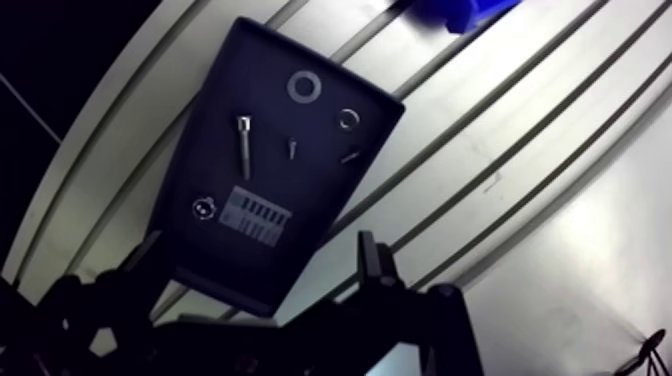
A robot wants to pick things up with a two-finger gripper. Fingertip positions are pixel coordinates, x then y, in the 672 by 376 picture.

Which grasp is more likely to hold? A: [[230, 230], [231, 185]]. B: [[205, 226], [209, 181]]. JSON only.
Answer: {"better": "B", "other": "misses"}

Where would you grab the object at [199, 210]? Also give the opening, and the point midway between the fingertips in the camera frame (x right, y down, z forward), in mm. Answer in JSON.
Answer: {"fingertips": [[186, 191], [227, 217]], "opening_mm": 39, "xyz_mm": [-99, 5, 291]}

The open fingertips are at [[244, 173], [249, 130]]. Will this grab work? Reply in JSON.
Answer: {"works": false, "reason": "finger_hits_object"}

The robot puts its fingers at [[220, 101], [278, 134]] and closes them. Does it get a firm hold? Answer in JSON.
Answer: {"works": true}

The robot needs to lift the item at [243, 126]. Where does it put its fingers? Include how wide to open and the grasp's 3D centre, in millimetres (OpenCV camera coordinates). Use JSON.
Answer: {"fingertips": [[227, 143], [265, 145]], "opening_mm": 28, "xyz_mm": [-62, -39, 272]}

